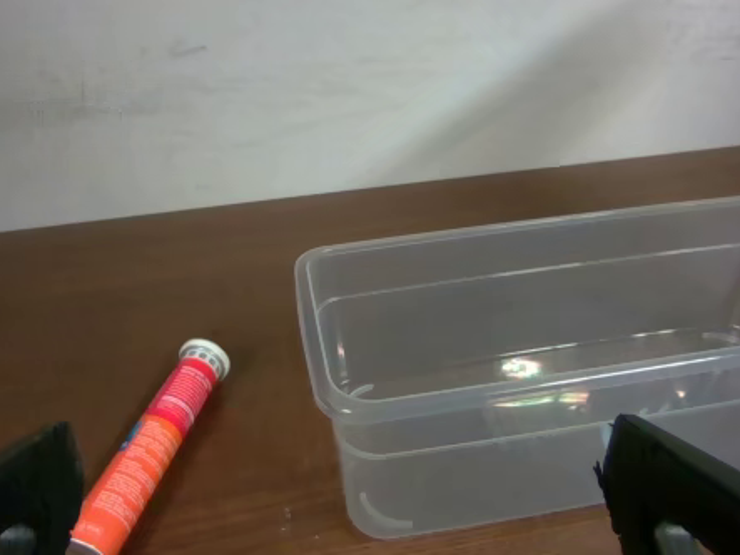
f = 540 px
<question>To move the orange tube to the centre of the picture, should it be slid right or left?
(A) left
(B) right</question>
<answer>B</answer>
<question>After a pan to centre the container at <496, 335> that goes twice as far as needed, on which side of centre does the container at <496, 335> end up, right or left?
(A) right
(B) left</question>
<answer>B</answer>
